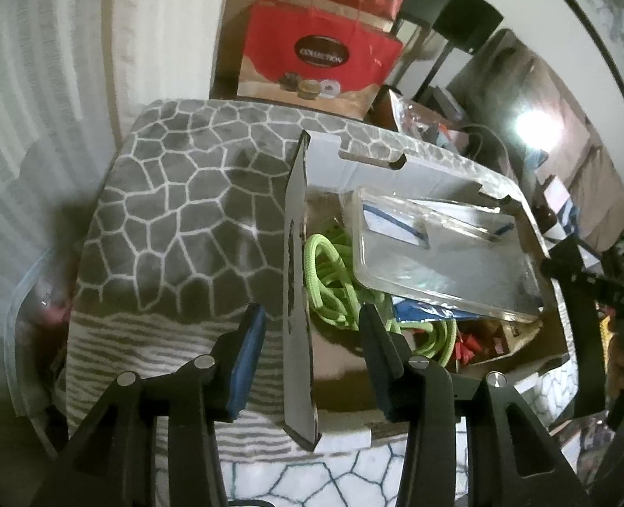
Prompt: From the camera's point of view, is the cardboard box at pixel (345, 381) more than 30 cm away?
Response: no

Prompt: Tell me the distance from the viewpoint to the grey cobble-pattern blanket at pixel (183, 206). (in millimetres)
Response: That's 186 mm.

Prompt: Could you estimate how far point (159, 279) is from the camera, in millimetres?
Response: Roughly 159 mm from the viewpoint.

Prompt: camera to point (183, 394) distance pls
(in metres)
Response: It's roughly 0.062 m from the lens.

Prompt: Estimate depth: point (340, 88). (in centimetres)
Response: The camera is 54.1 cm from point (340, 88).

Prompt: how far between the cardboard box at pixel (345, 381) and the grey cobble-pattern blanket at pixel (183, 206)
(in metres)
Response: It comes to 0.169 m.

